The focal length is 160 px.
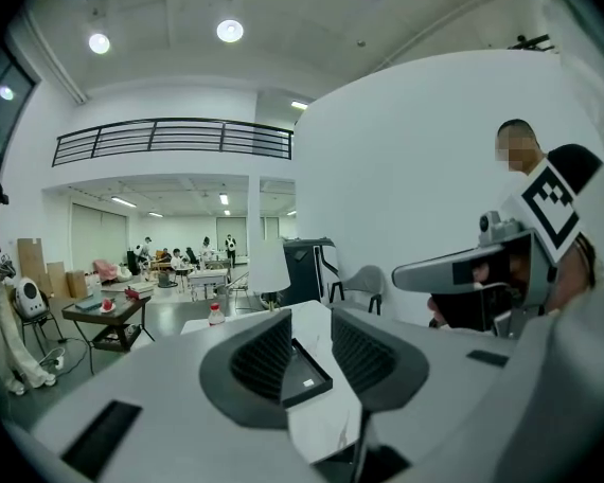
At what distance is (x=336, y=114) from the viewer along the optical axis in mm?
1879

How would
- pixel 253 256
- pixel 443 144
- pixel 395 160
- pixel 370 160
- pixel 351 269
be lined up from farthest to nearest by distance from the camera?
pixel 351 269 > pixel 370 160 > pixel 395 160 > pixel 443 144 > pixel 253 256

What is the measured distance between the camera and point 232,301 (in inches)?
114.81

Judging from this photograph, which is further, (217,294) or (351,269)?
(217,294)

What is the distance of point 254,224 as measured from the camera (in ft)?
9.902

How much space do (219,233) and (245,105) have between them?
16.846 feet

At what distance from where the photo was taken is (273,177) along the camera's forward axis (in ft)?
10.213

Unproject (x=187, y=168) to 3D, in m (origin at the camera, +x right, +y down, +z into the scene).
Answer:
(-2.159, -1.321, 2.476)

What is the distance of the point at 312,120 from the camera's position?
2.488 m

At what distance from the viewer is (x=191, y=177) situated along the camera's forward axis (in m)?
2.710

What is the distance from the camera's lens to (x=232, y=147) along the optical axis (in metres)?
2.931

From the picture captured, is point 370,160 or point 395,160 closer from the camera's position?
point 395,160

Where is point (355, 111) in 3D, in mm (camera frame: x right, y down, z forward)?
(648, -1599, 1564)

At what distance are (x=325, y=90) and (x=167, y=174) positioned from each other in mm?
4545

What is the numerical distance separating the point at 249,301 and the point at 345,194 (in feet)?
8.315

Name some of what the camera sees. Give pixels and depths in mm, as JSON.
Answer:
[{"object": "tray", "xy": [311, 373], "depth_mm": 402}]

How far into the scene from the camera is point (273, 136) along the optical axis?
3.218 metres

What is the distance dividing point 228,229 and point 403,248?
22.906 feet
